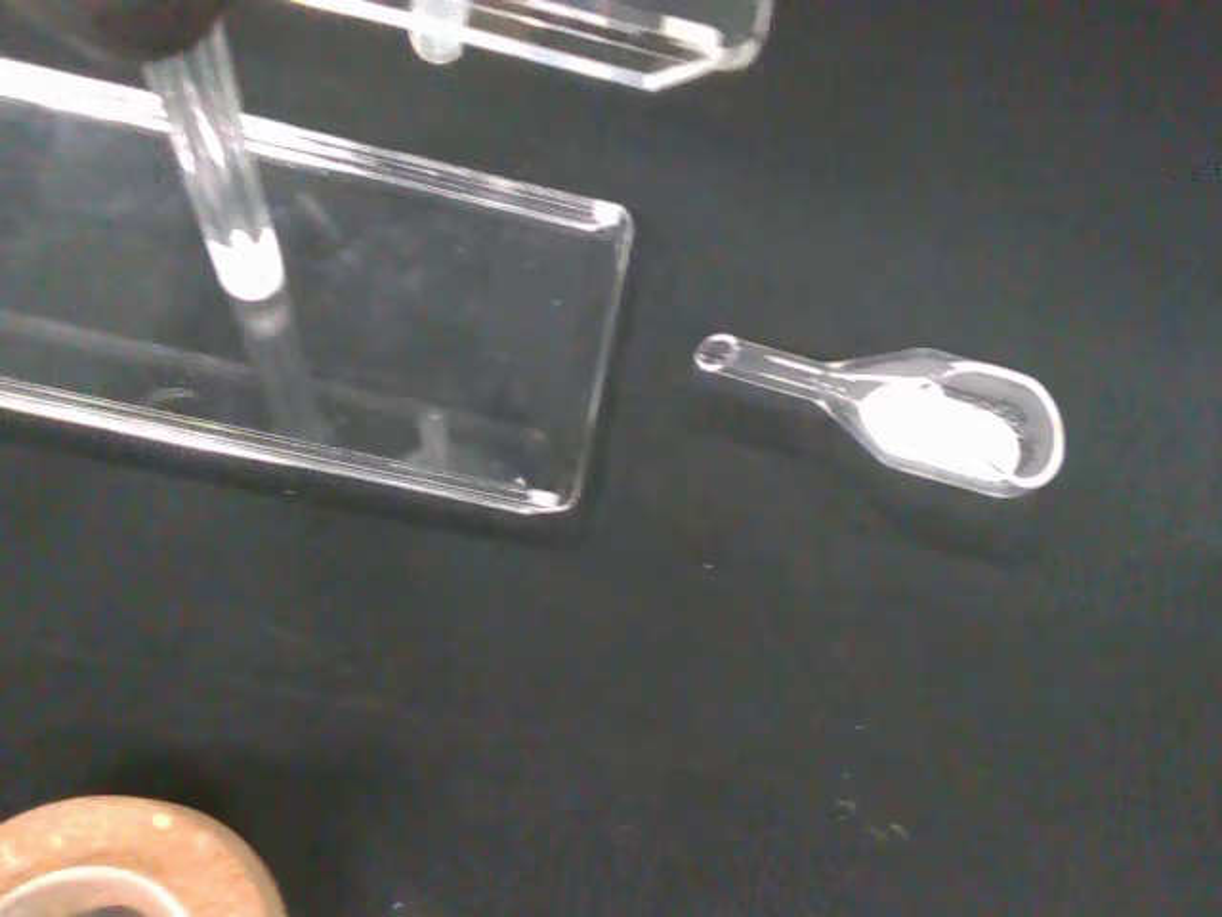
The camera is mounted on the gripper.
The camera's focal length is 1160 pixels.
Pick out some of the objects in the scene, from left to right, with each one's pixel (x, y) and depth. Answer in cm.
tan tape roll: [75, 856], 25.2 cm
white powder: [247, 268], 30.4 cm
clear rectangular tray: [457, 325], 33.1 cm
white powder: [917, 421], 33.5 cm
clear glass weighing funnel: [990, 430], 33.8 cm

